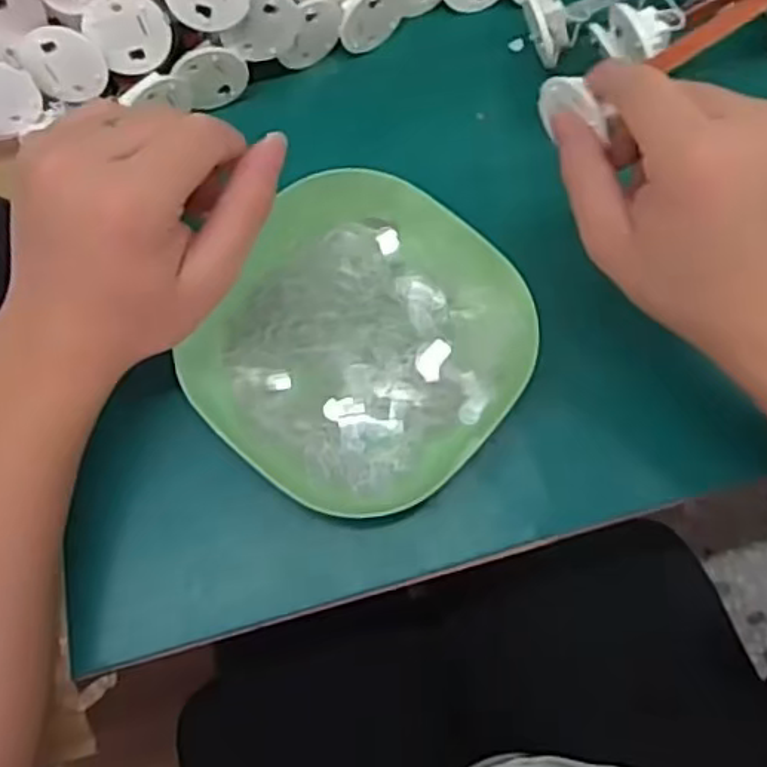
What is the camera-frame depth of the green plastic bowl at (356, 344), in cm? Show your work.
Edges: (454, 213), (272, 484)
Physical size across the view ≈ 14.8 cm
Size in pixels = √((454 − 272)² + (484 − 213)²) = 326 px
Focal length ≈ 830 px
Depth = focal length × physical size ÷ size in pixels = 830 × 14.8 ÷ 326 = 37.7 cm
